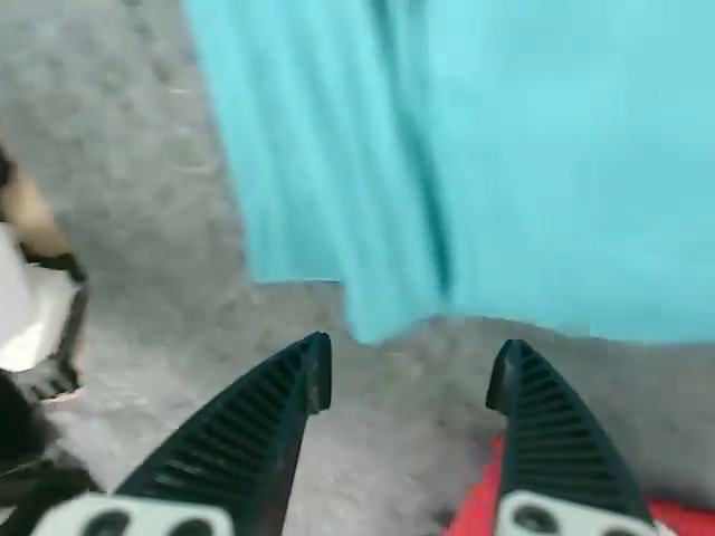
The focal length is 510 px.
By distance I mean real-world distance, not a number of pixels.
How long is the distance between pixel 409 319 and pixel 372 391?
41 millimetres

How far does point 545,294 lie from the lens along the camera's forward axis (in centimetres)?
16.2

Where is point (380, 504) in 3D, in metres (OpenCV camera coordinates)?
(0.013, 0.109, 0.230)

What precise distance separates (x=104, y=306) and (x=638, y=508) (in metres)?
0.206

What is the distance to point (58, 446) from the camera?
0.898 feet

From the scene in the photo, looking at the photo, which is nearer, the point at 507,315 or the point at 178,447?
the point at 178,447

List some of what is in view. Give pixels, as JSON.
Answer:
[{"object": "red cloth", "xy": [480, 508]}]

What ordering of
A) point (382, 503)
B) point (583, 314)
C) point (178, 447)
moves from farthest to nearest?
point (382, 503)
point (583, 314)
point (178, 447)

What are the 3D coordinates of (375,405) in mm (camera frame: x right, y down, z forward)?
(10, 58, 205)

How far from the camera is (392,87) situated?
14.6cm

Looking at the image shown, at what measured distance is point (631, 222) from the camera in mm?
146

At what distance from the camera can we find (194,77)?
0.531ft

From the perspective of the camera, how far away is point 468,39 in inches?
5.38

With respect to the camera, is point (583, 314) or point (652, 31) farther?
point (583, 314)

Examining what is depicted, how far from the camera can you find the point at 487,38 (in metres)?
0.135

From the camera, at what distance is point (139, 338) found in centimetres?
22.1

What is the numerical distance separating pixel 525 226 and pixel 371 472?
131 mm
